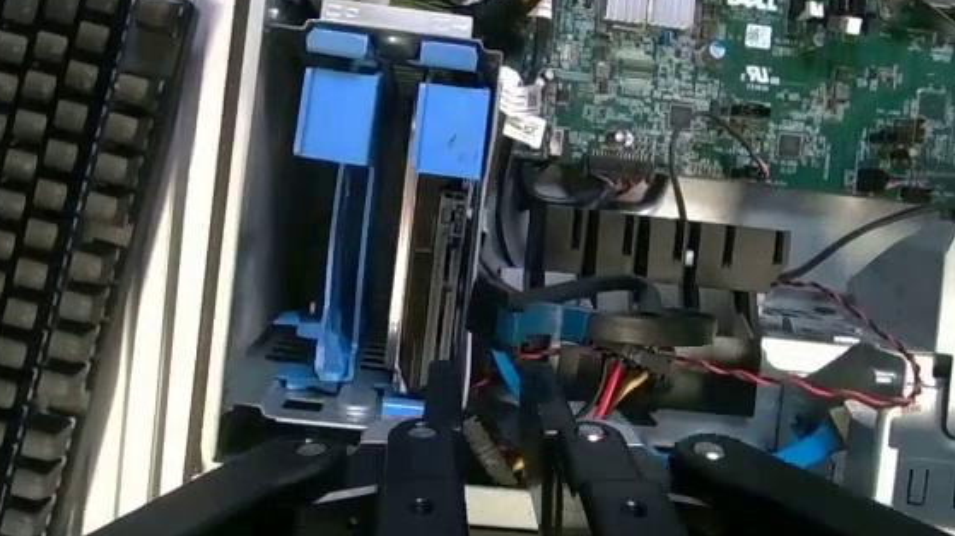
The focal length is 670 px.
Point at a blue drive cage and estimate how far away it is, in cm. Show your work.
Position in the image: (342, 127)
Opposite edges: (338, 426), (389, 31)
Span in pixels = √((389 - 338)² + (426 - 31)²) = 398 px
Physical span ≈ 12.1 cm
Distance from the camera = focal length · physical span / span in pixels = 670 · 12.1 / 398 = 20.4 cm
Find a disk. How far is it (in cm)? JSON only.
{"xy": [446, 258], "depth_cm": 20.3}
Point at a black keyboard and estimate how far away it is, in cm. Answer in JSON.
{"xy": [17, 255], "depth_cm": 31.9}
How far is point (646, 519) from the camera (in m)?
0.08
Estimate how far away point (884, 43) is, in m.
0.35
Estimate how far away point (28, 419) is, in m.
0.32
